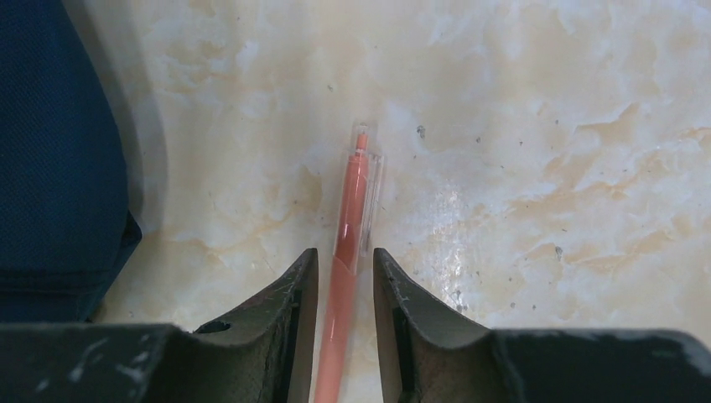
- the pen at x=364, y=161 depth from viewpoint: 0.16 m
